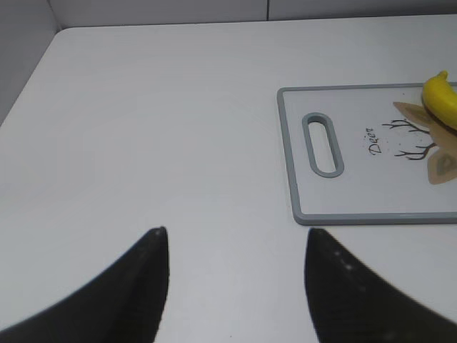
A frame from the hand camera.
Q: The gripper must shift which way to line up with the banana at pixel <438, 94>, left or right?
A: right
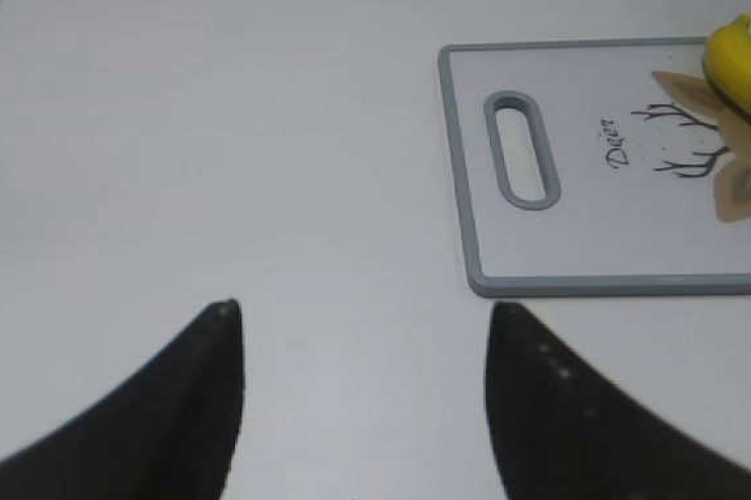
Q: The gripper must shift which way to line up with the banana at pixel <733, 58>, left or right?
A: right
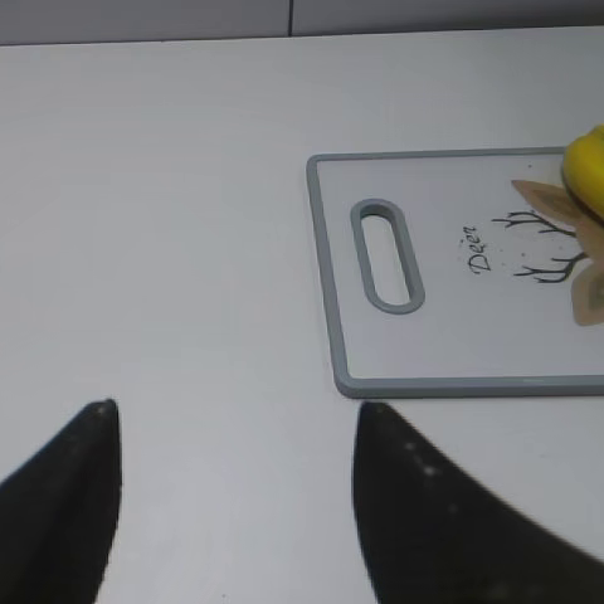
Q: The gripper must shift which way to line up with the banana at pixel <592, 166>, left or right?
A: right
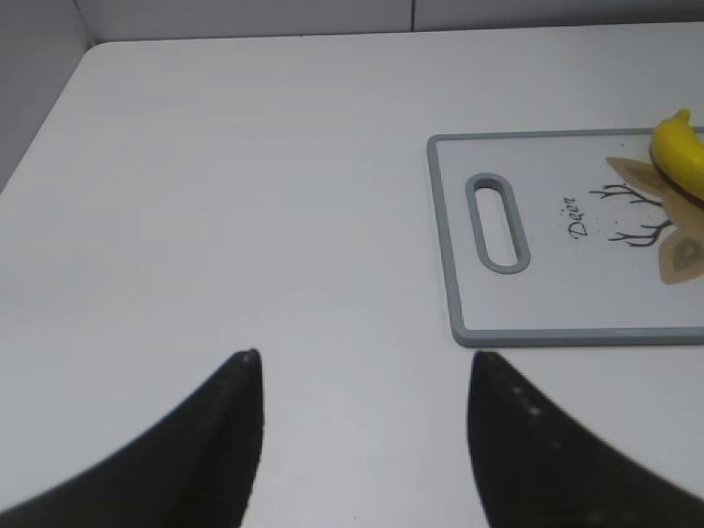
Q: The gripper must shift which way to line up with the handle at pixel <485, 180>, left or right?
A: right
